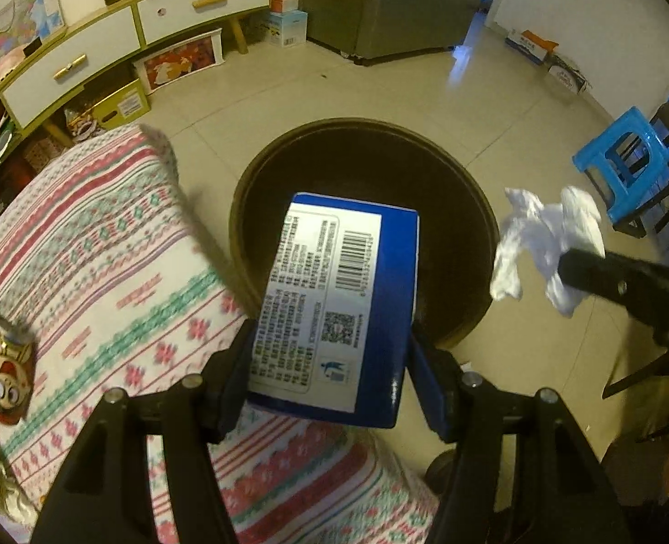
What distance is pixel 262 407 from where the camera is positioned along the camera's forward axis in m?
0.09

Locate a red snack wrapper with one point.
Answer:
(5, 379)

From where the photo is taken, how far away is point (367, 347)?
0.10 m

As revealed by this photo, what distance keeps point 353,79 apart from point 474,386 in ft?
3.21

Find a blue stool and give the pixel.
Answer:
(627, 160)

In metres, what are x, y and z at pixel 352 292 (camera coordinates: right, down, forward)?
(0.007, 0.007, 0.102)

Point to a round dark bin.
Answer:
[462, 187]

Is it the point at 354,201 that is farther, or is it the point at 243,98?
the point at 243,98

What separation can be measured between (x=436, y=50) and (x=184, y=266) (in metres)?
1.54

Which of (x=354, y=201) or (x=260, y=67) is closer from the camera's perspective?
(x=354, y=201)

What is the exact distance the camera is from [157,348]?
0.486 ft

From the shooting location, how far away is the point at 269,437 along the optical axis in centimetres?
14.1

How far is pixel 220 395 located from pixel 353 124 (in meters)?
0.29

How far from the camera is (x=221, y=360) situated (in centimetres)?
8.3

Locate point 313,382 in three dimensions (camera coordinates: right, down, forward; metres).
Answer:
(-0.007, 0.039, 0.093)

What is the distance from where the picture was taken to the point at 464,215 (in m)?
0.28

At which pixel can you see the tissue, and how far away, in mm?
[544,242], 115 mm

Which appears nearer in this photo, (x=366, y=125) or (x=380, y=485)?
(x=380, y=485)

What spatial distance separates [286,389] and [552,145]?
4.384 feet

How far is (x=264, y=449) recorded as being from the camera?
0.14 m

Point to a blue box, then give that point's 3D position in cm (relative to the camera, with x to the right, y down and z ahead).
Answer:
[339, 306], at (0.2, 1.2, 10.0)

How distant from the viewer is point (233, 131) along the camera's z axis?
2.070 ft
